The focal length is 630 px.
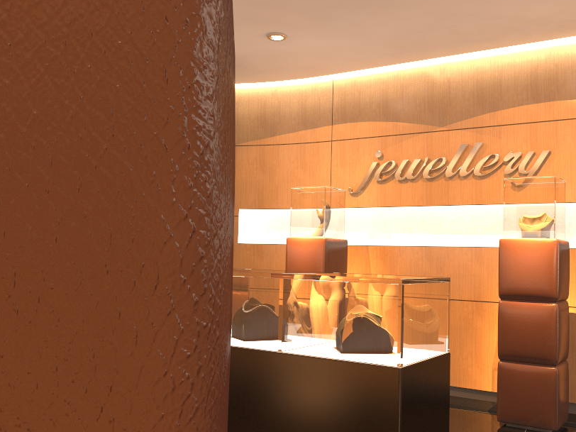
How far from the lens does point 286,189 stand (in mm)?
7196

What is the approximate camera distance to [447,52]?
606 centimetres

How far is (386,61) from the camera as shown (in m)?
6.39

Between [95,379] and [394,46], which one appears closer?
[95,379]

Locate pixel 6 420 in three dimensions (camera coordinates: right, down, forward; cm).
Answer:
(-11, 8, 24)

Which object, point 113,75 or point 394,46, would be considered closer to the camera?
point 113,75

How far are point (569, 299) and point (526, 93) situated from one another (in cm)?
192

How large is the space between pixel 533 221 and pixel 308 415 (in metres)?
2.94

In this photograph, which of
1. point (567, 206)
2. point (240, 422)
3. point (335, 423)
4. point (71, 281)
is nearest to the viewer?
point (71, 281)

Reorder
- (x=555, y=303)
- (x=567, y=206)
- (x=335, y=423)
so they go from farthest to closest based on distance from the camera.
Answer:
(x=567, y=206) → (x=555, y=303) → (x=335, y=423)

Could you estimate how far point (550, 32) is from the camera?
5467mm

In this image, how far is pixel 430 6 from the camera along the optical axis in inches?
197

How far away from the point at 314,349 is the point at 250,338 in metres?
0.37

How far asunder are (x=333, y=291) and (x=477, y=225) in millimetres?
3554

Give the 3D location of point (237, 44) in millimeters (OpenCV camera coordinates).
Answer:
(-475, -1631, 6015)

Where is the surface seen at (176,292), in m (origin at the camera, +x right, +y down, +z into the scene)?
(-0.05, 0.03, 0.26)

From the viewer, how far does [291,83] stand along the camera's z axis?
7271 mm

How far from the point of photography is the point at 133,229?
0.26m

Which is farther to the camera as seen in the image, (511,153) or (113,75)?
(511,153)

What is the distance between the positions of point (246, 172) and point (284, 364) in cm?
462

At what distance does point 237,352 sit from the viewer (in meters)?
3.11

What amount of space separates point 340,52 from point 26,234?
6169mm

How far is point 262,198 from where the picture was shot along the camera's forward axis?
7.30m
